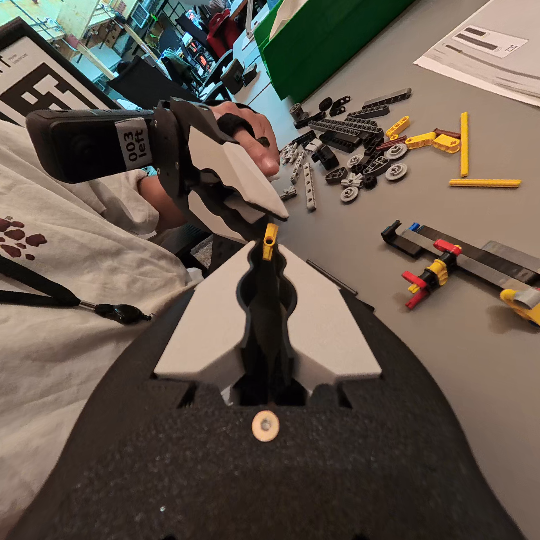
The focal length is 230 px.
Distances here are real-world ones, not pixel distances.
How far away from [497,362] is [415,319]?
0.04m

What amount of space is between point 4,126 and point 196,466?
456mm

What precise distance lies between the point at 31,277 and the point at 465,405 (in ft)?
1.18

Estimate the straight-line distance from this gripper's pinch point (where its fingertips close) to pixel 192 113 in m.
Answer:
0.11

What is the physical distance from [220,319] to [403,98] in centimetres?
32.2

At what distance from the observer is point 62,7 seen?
13.866 ft

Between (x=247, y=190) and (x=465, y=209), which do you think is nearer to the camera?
(x=247, y=190)

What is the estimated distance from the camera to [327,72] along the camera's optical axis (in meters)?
0.39

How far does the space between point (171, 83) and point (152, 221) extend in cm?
133.5

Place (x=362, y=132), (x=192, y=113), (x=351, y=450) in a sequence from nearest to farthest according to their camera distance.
(x=351, y=450) → (x=192, y=113) → (x=362, y=132)

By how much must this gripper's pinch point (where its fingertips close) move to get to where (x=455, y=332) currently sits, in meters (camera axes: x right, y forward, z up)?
(0.114, -0.014, -0.053)

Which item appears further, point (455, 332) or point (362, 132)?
point (362, 132)

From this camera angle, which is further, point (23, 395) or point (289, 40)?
point (289, 40)

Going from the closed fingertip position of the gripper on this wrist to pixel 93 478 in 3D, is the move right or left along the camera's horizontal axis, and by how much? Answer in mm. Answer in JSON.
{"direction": "left", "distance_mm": 32}

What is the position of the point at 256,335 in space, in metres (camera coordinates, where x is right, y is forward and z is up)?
(-0.012, 0.208, -0.060)

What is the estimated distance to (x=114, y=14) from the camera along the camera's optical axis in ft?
14.73

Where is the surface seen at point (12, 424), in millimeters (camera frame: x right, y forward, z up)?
(-207, 182, -124)

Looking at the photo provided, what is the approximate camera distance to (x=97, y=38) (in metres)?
4.66

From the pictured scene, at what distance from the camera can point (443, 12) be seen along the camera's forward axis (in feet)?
0.93

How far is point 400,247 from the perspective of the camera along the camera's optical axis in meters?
0.18

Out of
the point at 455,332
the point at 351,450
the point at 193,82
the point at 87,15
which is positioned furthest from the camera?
the point at 87,15

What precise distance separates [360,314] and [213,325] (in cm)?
5.3

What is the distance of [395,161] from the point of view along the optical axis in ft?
0.74

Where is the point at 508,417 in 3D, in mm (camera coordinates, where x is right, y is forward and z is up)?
(118, 112, -73)

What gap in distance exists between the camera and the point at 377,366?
0.07 metres

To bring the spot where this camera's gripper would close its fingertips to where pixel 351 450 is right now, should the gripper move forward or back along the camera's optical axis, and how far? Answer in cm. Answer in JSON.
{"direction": "back", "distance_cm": 10.6}

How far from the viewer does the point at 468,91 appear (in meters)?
0.21
